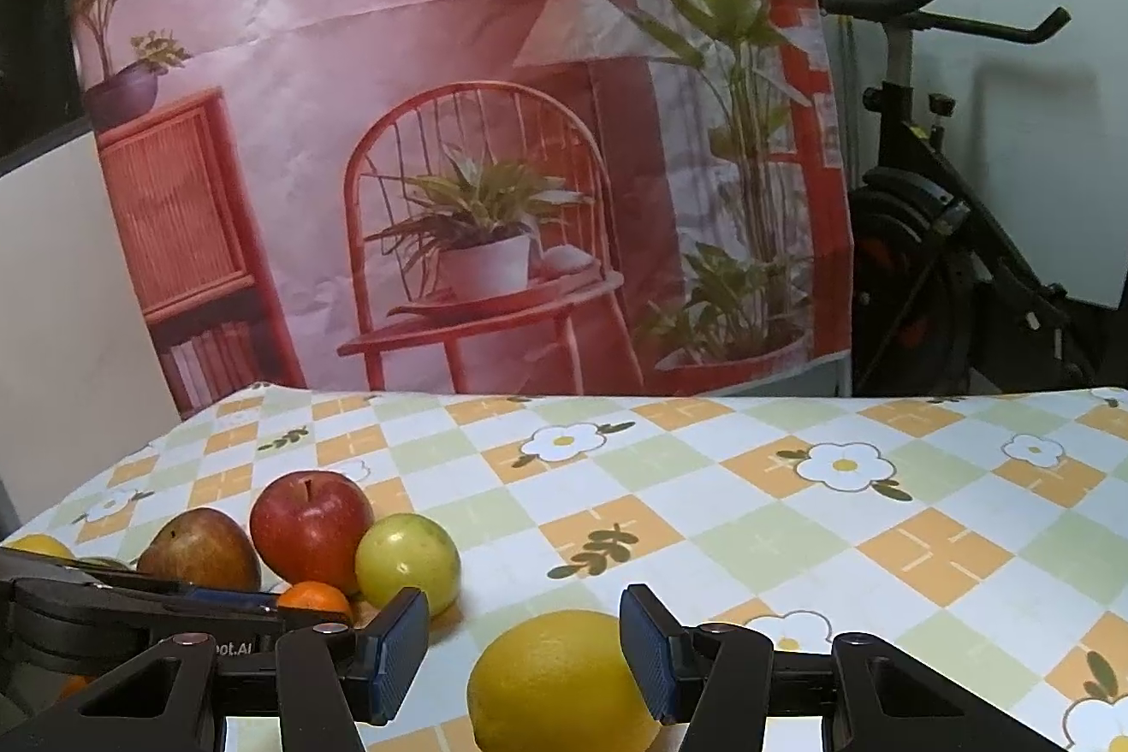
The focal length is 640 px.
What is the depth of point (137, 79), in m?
0.677
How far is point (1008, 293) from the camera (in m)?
0.717
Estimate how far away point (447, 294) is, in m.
0.945
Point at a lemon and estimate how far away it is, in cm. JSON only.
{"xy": [554, 702], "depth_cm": 16.0}
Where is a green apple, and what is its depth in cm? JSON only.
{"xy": [406, 552], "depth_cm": 26.2}
